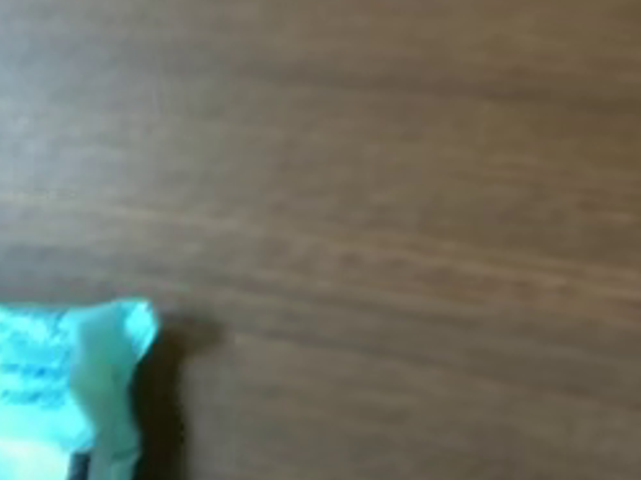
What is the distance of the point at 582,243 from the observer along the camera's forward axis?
207 mm

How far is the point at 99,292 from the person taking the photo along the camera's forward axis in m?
0.229

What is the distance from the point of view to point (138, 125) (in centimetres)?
23.1

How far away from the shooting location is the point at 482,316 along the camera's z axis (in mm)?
210

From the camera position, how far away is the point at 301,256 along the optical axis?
0.220 m

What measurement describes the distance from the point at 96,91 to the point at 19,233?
0.046m

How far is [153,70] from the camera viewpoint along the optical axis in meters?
0.232

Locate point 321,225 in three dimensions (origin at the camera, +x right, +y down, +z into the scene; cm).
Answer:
(0.0, -0.4, 21.9)

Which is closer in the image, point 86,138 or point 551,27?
point 551,27

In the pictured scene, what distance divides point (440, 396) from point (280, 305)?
0.047 meters

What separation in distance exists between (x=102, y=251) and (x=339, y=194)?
2.66 inches

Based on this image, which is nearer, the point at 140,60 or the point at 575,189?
the point at 575,189

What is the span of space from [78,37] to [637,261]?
0.531 feet

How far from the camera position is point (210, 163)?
22.6 cm

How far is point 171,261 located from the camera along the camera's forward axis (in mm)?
226

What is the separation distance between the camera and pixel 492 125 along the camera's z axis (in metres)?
0.214

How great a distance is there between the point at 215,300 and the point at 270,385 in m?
0.027

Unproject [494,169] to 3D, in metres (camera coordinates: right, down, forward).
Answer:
(0.044, -0.018, 0.213)

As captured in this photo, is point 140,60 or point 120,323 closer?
point 120,323

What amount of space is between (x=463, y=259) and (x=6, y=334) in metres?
0.114

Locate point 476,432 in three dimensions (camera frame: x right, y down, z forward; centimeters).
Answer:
(3.9, 4.8, 20.8)
